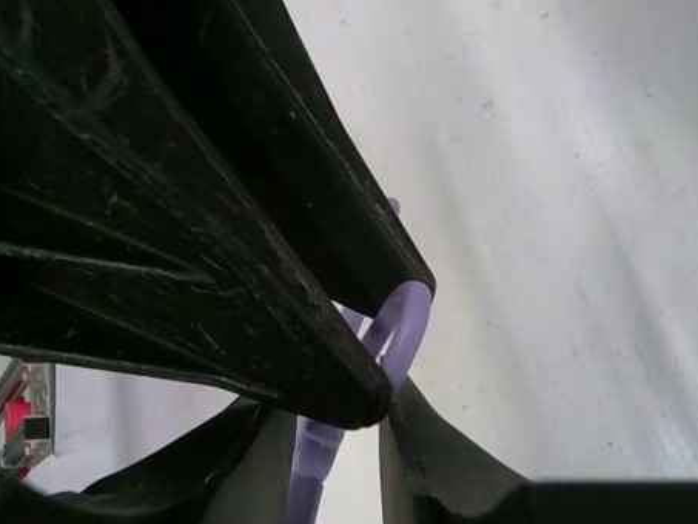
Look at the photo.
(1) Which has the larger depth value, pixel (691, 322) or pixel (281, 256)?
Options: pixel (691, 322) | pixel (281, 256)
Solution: pixel (691, 322)
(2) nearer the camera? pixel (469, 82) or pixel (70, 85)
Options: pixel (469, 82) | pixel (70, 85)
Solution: pixel (70, 85)
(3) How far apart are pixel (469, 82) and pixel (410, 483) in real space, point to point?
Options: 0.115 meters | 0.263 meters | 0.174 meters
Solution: 0.263 meters
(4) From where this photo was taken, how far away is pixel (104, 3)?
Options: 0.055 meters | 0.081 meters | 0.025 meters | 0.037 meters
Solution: 0.081 meters
